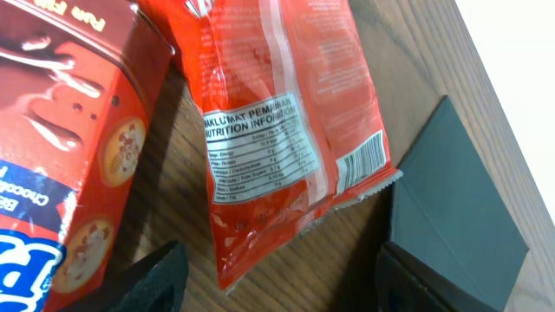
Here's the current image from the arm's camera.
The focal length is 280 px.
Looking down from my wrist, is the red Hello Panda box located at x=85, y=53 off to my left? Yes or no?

yes

